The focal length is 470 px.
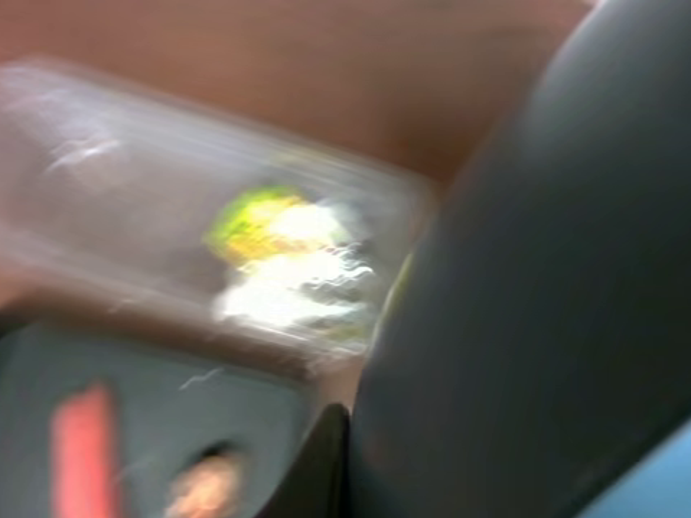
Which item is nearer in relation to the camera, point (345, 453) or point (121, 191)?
point (345, 453)

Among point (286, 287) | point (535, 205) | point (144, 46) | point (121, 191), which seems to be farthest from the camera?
point (144, 46)

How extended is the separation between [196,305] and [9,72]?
276mm

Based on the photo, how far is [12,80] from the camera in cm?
43.4

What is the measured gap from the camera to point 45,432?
0.374 m

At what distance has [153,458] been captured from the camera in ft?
1.237

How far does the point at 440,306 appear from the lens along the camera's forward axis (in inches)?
2.40

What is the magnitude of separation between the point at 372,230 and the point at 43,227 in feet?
0.919

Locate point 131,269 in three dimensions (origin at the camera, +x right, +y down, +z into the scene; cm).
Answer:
(-18.2, 0.9, 40.7)

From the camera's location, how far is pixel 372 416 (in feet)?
0.233

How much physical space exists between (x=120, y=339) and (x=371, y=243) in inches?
8.82

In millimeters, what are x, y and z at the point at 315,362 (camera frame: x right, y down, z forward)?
(-26, 89, 405)

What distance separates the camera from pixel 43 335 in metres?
0.389

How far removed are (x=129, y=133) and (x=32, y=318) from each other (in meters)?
0.177

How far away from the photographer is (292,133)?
17.72 inches

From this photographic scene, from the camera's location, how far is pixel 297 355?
1.330 ft

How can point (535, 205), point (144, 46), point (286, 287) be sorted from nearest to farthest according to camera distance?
point (535, 205), point (286, 287), point (144, 46)

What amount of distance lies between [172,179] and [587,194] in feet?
1.389

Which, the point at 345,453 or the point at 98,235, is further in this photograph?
the point at 98,235

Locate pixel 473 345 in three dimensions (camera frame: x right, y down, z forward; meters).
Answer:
(0.015, 0.010, 0.054)

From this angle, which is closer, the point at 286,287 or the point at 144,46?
the point at 286,287

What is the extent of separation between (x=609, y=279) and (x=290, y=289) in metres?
0.347

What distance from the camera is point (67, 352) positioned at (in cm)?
38.8
